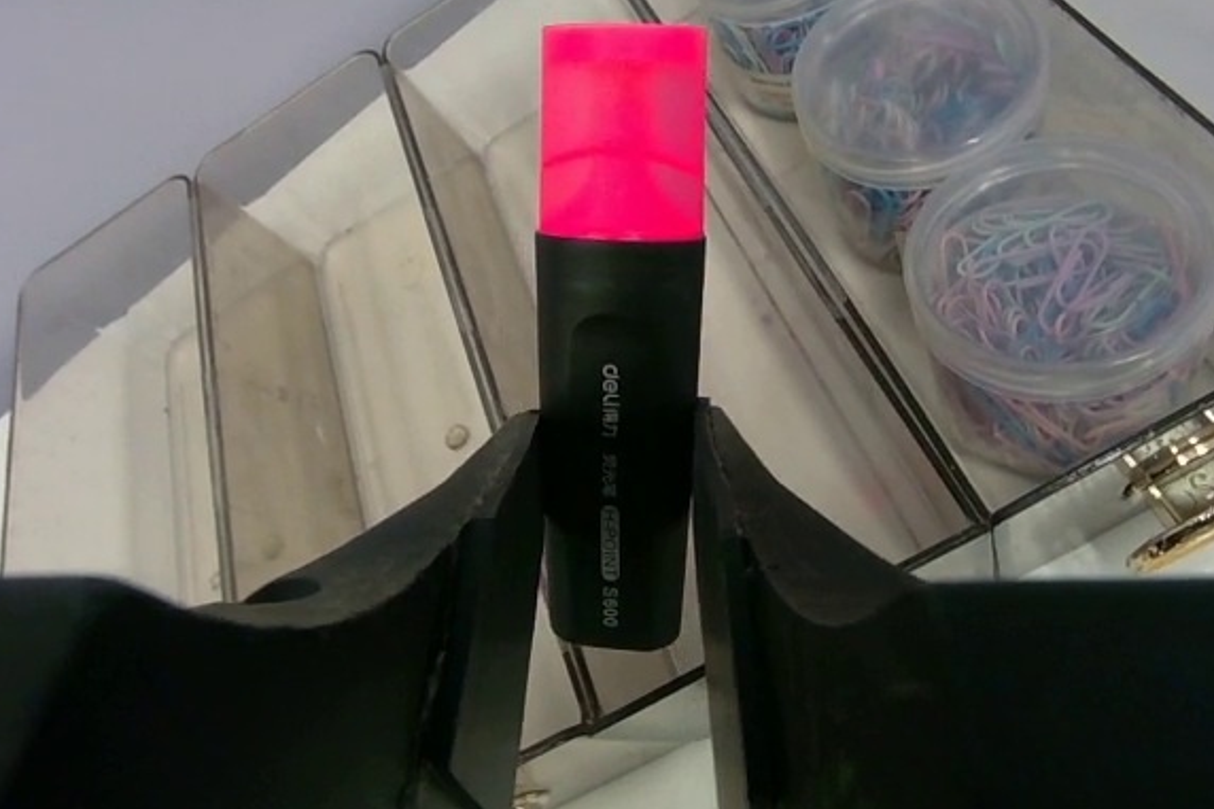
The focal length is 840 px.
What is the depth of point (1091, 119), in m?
0.174
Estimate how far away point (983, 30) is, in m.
0.194
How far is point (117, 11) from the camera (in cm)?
31.1
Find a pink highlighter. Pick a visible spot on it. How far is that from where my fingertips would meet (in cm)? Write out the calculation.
Where the fingertips would meet: at (619, 429), depth ≈ 14.9 cm
Pink highlighter: at (625, 85), depth ≈ 12.0 cm
Ahead = object depth - fingertip depth = 12.0 - 14.9 = -2.9 cm
Right of the fingertips ≈ 0.2 cm
Down from the fingertips ≈ -5.3 cm
Distance = √(ahead² + right² + down²) = √((-2.9)² + 0.2² + (-5.3)²) = 6.0 cm
